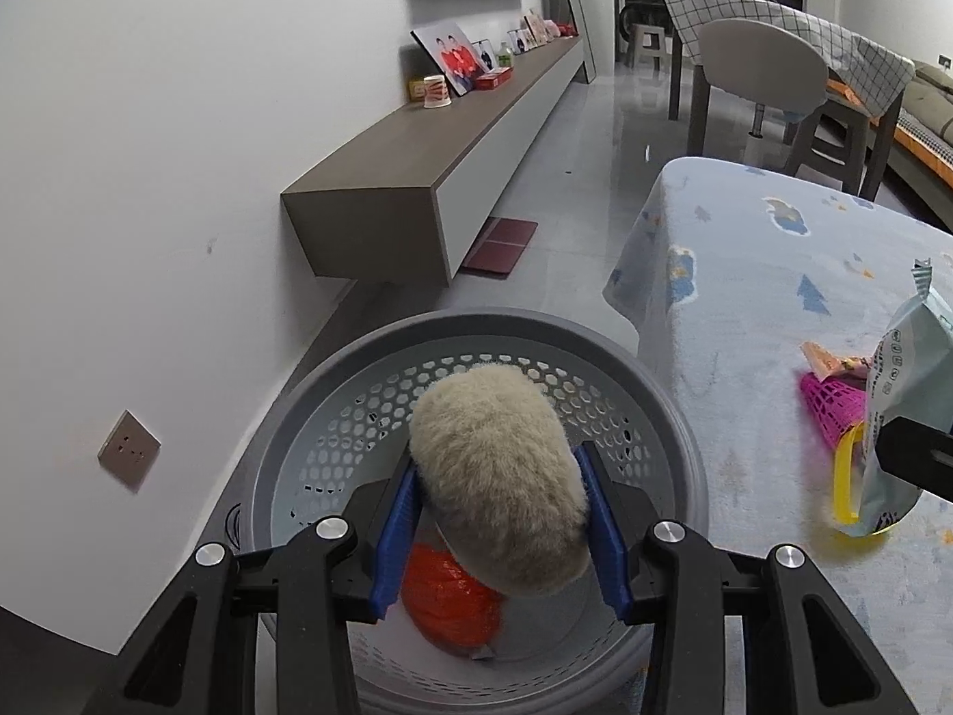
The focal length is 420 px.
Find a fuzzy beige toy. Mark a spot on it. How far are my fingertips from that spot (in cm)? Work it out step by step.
Where the fingertips would meet: pixel (500, 454), depth ~ 13.1 cm
Fuzzy beige toy: pixel (506, 493), depth ~ 9.0 cm
Forward = object depth - fingertip depth = 9.0 - 13.1 = -4.1 cm
Right of the fingertips ~ 0.1 cm
Down from the fingertips ~ -0.2 cm
Total distance = sqrt(forward**2 + right**2 + down**2) = sqrt((-4.1)**2 + 0.1**2 + (-0.2)**2) = 4.1 cm
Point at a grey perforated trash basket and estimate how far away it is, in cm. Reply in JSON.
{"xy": [338, 435], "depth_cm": 28.9}
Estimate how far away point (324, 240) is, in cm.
73.4
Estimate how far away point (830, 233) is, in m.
0.381
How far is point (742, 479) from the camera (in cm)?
20.9
